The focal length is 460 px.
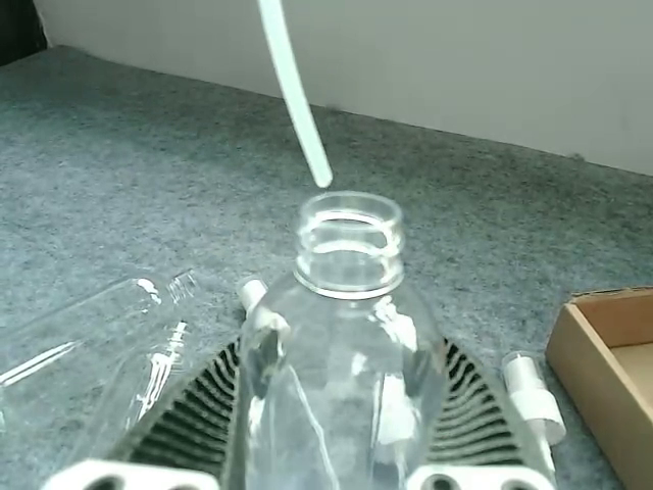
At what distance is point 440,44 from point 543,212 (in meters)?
0.18

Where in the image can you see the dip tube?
[296, 102]

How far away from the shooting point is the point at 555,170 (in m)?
0.39

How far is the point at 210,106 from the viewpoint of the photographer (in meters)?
0.50

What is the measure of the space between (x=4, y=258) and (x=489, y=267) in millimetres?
321

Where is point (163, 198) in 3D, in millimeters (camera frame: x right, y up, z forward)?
(-138, 37, 362)

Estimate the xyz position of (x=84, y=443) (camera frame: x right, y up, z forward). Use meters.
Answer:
(-0.116, -0.090, 0.210)

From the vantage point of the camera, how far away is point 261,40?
490mm

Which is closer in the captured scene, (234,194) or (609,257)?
(609,257)

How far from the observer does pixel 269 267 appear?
30.2 cm

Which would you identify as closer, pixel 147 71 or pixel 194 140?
pixel 194 140

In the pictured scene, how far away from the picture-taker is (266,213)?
348 millimetres

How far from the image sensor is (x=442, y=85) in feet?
1.41

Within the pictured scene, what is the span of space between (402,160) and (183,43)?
0.31 metres

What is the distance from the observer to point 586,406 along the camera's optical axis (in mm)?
214

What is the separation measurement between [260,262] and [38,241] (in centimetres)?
15.8

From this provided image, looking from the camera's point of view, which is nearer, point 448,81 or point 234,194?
point 234,194

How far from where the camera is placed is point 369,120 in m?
0.47
